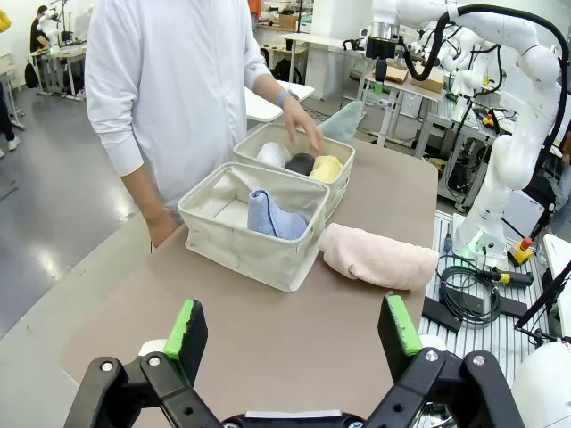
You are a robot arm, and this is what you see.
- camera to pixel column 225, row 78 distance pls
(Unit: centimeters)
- Roughly 77.5 cm.
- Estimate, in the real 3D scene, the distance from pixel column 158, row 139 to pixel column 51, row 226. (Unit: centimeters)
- Estimated: 183.7 cm.
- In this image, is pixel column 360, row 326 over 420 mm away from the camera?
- yes
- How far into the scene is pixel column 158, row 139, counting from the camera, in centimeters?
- The depth is 71.4 cm.
